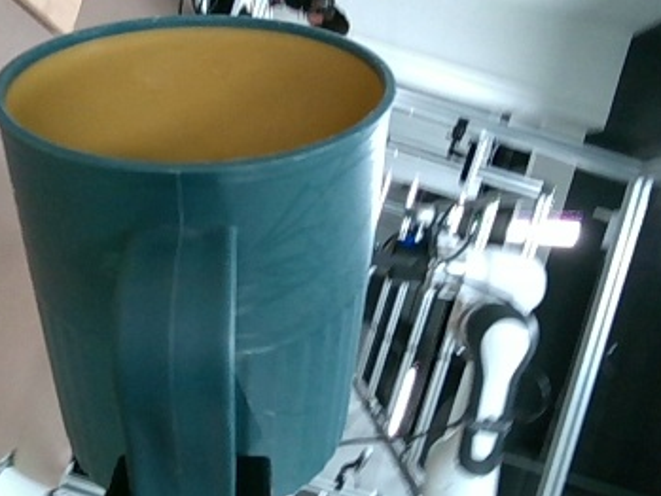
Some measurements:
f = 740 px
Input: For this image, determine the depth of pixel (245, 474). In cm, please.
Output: That's 14.8 cm.
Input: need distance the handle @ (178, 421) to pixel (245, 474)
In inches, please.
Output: Best guess: 1.9 in.
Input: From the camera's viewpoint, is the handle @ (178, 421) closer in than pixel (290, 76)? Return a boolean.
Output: True
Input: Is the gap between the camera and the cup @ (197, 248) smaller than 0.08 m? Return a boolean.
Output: False
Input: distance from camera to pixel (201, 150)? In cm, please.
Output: Estimated at 17.8 cm.
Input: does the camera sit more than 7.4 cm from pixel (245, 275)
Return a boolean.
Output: True
